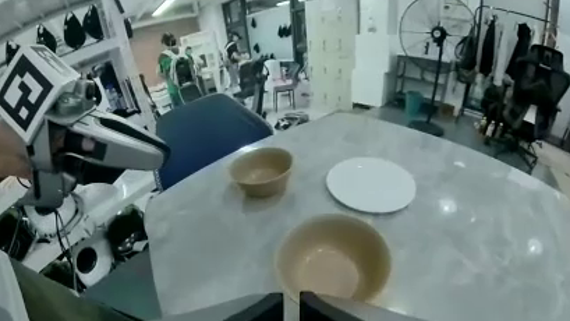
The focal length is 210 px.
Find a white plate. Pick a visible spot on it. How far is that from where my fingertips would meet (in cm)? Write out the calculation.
Where the fingertips would meet: pixel (278, 289), depth ~ 10.7 cm
White plate: pixel (372, 184), depth ~ 35.1 cm
Ahead = object depth - fingertip depth = 35.1 - 10.7 = 24.4 cm
Right of the fingertips ~ 14.7 cm
Down from the fingertips ~ -6.2 cm
Total distance = sqrt(ahead**2 + right**2 + down**2) = sqrt(24.4**2 + 14.7**2 + (-6.2)**2) = 29.2 cm
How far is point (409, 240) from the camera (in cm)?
26.2
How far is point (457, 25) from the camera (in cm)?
184.7
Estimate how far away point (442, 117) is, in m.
2.397
